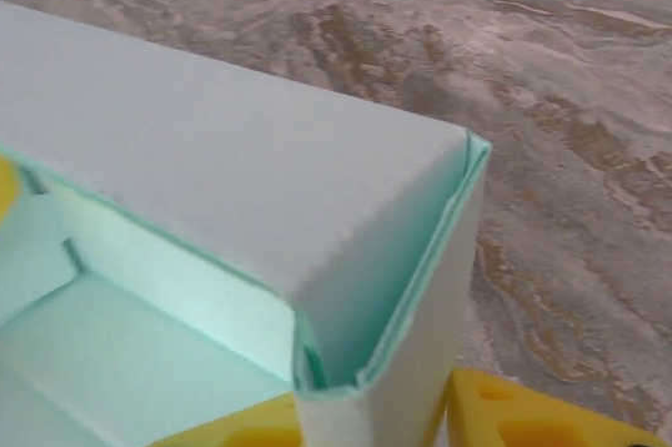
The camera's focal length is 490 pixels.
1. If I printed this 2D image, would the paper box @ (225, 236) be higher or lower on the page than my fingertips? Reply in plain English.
The paper box @ (225, 236) is higher in the 2D image.
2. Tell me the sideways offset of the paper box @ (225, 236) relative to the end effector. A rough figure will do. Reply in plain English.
Lining my fingers up with the paper box @ (225, 236) takes a sideways move of 0.02 m to the left.
